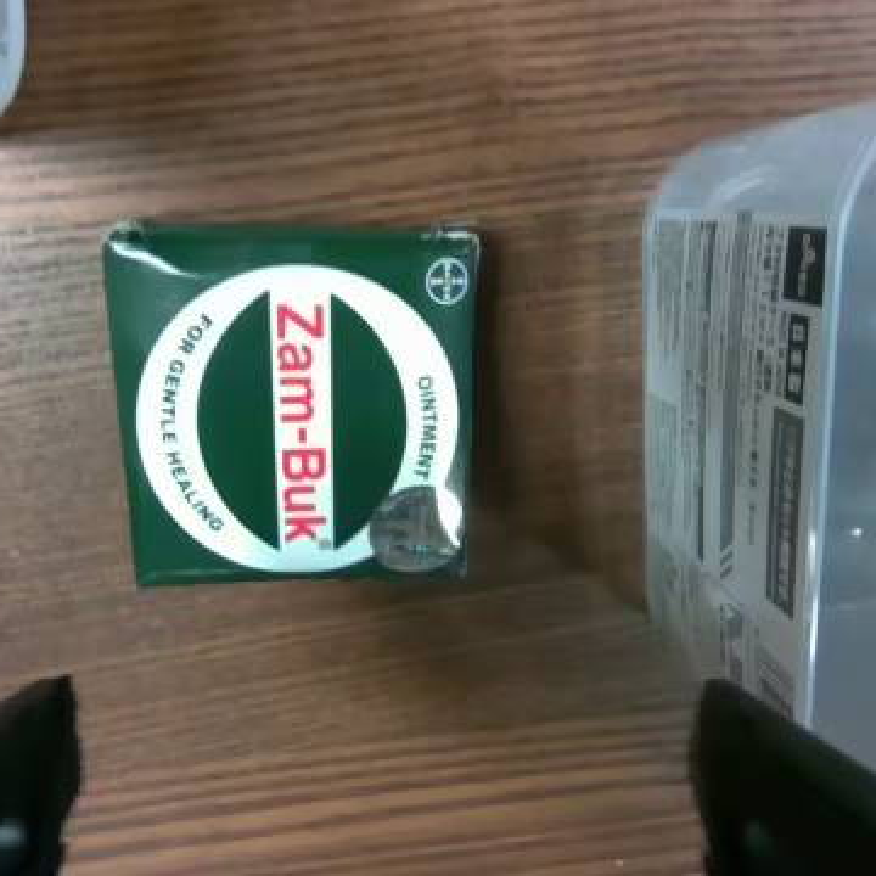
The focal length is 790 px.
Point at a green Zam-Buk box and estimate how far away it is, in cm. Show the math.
Location: (288, 329)
Edges: (120, 405), (470, 405)
Size in pixels = 470 − 120 = 350 px
Physical size ≈ 5.9 cm
Depth = focal length × physical size / size in pixels = 790 × 5.9 / 350 = 13.3 cm
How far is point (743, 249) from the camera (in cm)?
11.5
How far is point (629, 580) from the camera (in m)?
0.181
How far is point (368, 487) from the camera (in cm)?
14.0
